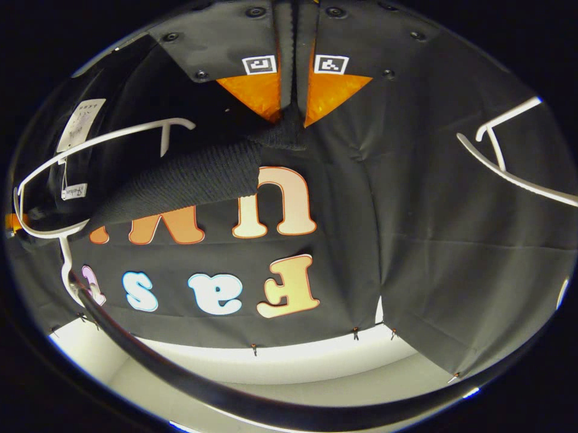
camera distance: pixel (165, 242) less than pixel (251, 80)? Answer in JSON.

{"answer": false}

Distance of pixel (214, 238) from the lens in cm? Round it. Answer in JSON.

{"answer_cm": 71}

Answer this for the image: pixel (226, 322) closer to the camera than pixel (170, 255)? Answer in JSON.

{"answer": false}

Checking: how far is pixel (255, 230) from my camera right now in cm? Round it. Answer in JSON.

{"answer_cm": 75}

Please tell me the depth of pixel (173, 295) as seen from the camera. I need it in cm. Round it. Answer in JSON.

{"answer_cm": 70}

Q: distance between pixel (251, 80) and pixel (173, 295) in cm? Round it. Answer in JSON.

{"answer_cm": 94}

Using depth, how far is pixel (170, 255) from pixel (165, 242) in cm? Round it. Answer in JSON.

{"answer_cm": 7}

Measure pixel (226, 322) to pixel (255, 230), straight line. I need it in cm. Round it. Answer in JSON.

{"answer_cm": 56}

